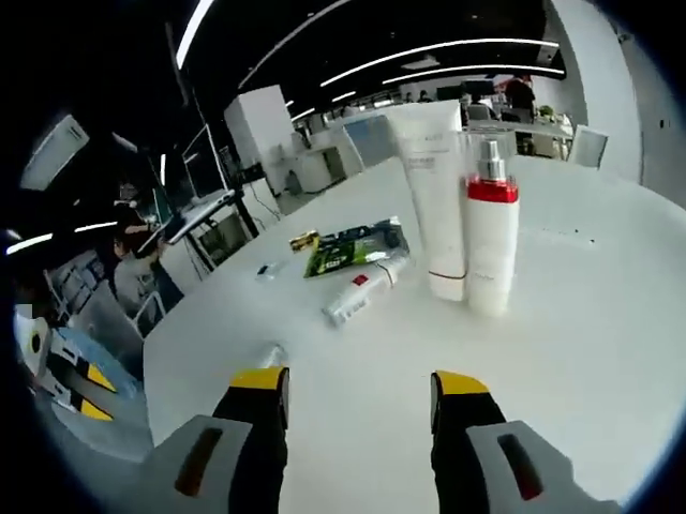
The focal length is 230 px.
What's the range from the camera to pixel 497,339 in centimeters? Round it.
It's 17 cm away.
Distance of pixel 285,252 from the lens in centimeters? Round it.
43 cm.
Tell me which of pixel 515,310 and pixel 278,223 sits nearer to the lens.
It's pixel 515,310.
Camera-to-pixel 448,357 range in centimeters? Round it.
Roughly 17 cm from the viewpoint.
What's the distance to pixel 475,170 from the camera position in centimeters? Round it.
13 cm, roughly.
